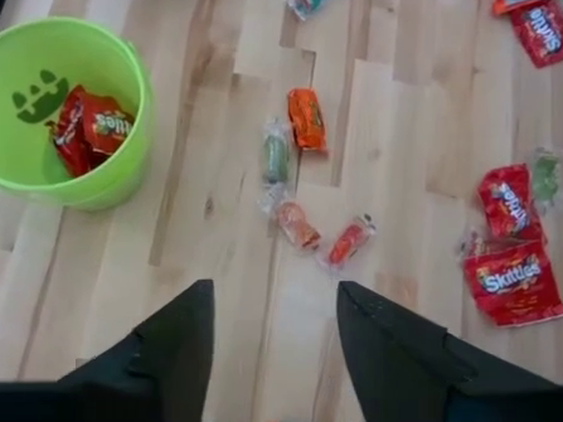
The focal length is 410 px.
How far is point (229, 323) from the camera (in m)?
0.384
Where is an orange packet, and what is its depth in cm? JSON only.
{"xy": [302, 98], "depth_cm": 42.4}
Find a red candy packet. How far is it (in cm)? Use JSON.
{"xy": [504, 189], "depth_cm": 40.3}
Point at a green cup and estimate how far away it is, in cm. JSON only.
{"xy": [56, 53], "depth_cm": 35.2}
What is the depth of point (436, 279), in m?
0.398
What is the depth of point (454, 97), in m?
0.446
